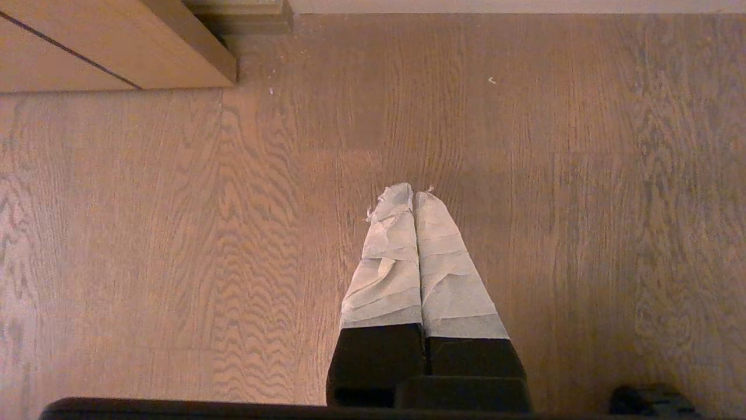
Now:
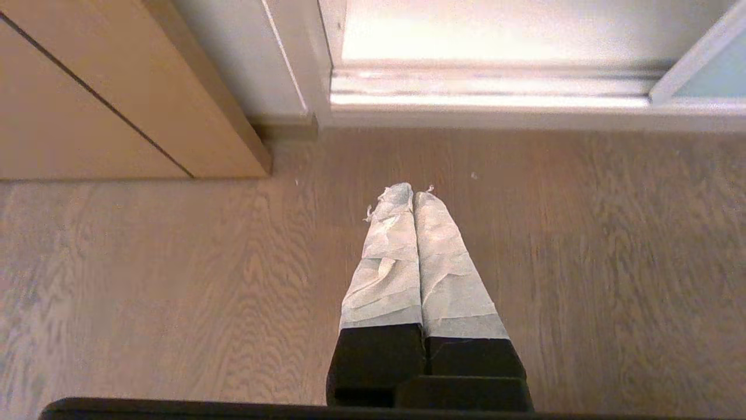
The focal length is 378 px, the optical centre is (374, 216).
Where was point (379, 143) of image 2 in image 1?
[373, 36]
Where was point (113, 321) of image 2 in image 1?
[81, 263]
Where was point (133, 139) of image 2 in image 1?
[38, 44]
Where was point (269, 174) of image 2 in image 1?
[235, 82]
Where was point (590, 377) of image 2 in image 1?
[602, 313]
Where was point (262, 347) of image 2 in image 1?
[249, 288]
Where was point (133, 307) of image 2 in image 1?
[99, 247]
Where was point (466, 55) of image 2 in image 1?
out of view
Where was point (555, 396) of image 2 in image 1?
[563, 333]
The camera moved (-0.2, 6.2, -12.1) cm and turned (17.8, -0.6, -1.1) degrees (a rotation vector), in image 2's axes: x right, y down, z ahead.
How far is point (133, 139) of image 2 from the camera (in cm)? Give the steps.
Same point in image 1: (38, 44)
Lens distortion: small
Without the rotation = (38, 44) rotated by (-17.8, 0.6, 1.1) degrees = (75, 167)
Disparity in x = 75 - 133 = -58 px
Pixels from centre = 75 - 374 = -299 px
Depth = (focal length * move right - pixels from centre * move ahead) / disparity = (378 * (-0.2) - (-299) * (-12.1)) / (-58) = (-75.6 - 3617.9) / (-58) = -3693.5 / (-58) = 63.7 cm
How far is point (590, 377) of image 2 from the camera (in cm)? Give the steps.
Same point in image 1: (602, 313)
Lens distortion: small
Without the rotation = (602, 313) rotated by (-17.8, 0.6, 1.1) degrees = (638, 461)
Disparity in y = 461 - 377 = 84 px
Pixels from centre = 461 - 216 = 245 px
Depth = (focal length * move down - pixels from centre * move ahead) / disparity = (378 * 6.2 - 245 * (-12.1)) / 84 = (2343.6 - (-2964.5)) / 84 = 5308.1 / 84 = 63.2 cm
